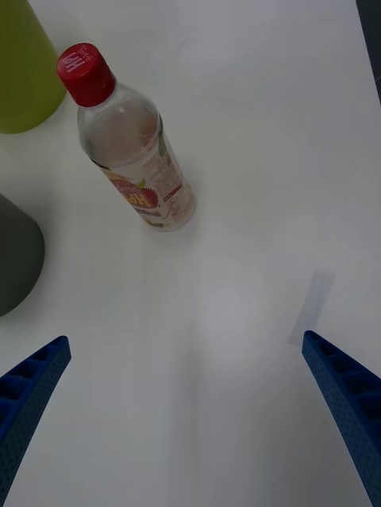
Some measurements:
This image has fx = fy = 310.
which one is shorter in length in real life, the red cap seen at 83,71 or the bottle seen at 123,132? the red cap
For the bottle seen at 123,132 to end up horizontally centred in the image, which way sideways does it need to move? right
How do I get the red cap seen at 83,71 to the location of the bottle seen at 123,132? Answer in camera directions: left/right, up/down, forward/back. Measure in mm. Roughly is fine. right 16 millimeters / down 22 millimeters / forward 39 millimeters
